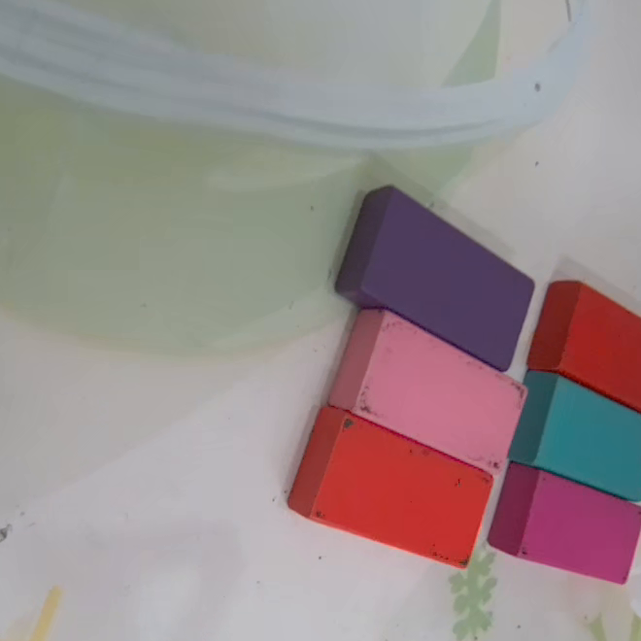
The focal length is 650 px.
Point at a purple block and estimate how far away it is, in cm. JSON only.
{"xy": [419, 269], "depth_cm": 18.7}
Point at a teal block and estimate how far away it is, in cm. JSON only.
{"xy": [587, 439], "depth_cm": 22.7}
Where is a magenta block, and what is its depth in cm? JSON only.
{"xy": [561, 524], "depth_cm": 22.5}
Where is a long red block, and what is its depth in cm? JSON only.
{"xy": [373, 484], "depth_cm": 18.7}
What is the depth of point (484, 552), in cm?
22.7
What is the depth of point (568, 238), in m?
0.231
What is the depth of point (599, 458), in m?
0.231
